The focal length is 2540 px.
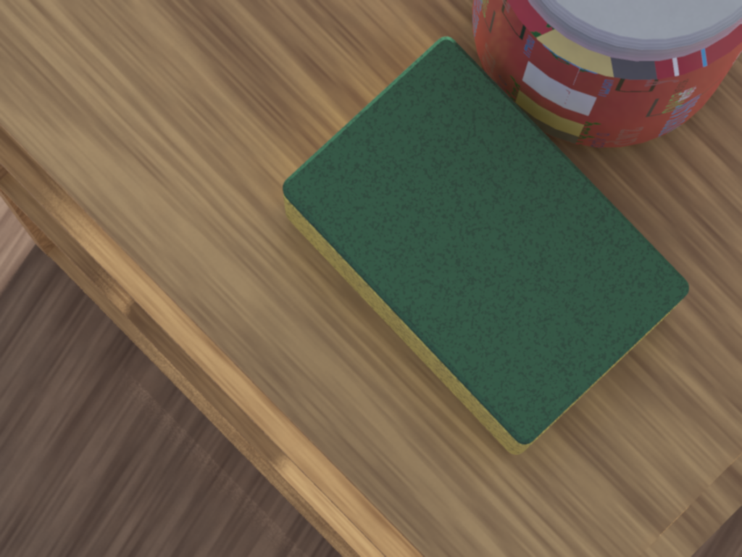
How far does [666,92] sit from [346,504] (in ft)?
0.904

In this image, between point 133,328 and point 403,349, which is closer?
point 403,349

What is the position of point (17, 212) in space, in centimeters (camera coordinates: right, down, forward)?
(-15.5, -2.9, 111.4)

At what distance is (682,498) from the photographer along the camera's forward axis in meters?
0.664

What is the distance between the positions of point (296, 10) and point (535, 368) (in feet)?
0.406

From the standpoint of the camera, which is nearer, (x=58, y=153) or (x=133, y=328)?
(x=58, y=153)

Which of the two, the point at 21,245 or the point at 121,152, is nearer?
the point at 121,152

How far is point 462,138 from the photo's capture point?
0.638 meters

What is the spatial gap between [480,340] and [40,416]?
2.050 feet

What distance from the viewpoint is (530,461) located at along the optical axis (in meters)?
0.665

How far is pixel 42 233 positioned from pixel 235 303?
529mm

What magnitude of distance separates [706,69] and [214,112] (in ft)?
0.473

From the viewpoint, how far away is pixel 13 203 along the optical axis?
1094mm

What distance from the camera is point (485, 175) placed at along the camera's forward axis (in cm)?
63.7

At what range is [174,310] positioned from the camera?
33.63 inches

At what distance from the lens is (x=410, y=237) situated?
0.634 meters

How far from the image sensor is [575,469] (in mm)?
665

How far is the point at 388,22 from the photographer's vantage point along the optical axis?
68.2 centimetres

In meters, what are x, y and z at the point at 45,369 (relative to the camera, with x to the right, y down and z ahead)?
(-0.158, 0.044, 1.228)

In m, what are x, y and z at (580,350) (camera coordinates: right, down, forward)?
(0.052, 0.018, 0.630)
